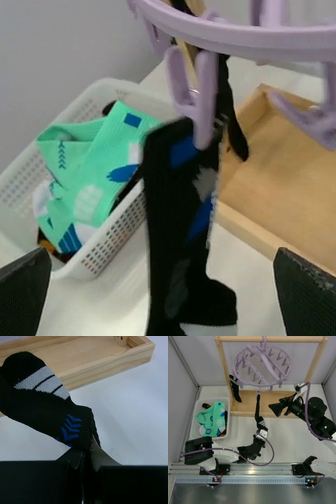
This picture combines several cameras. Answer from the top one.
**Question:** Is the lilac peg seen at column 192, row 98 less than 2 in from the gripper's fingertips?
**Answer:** no

